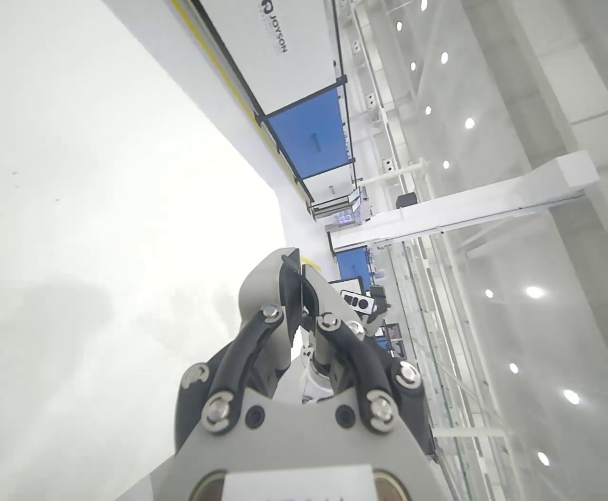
(1) Distance from the surface at (482, 56) to the surface at (394, 141)?
Solution: 2.31 m.
(2) depth from camera for the surface at (72, 127)
Solution: 0.22 m.
(3) distance from the surface at (72, 127) to the surface at (439, 362)?
Solution: 6.59 m.
(4) Tell me if the surface at (354, 39) is nearer to the camera than 4 m. Answer yes or no.
Solution: No.
(5) Estimate the distance from the camera to the surface at (482, 56).
Solution: 3.43 m.
(6) Which is nearer in depth, the surface at (184, 26) or the surface at (394, 141)?
Solution: The surface at (184, 26).
(7) Estimate the real-world distance between the surface at (354, 39) and the surface at (523, 98).
Solution: 4.65 m.
(8) Could you estimate how far the surface at (439, 362) is from the camera?
Solution: 5.15 m.
